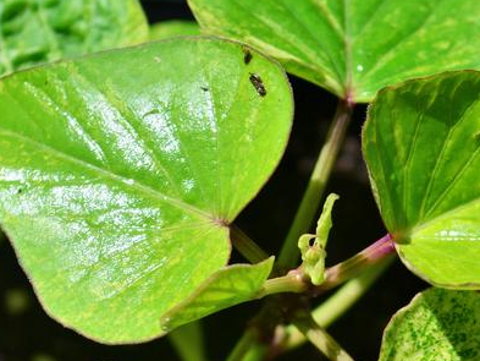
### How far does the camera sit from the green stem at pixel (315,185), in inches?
8.6 inches

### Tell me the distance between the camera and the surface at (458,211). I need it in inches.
8.1 inches

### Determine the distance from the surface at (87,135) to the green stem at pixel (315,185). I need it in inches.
1.2 inches

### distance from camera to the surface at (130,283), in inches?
7.7 inches

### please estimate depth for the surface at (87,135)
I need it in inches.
7.9 inches

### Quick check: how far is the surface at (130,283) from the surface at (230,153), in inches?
0.8 inches

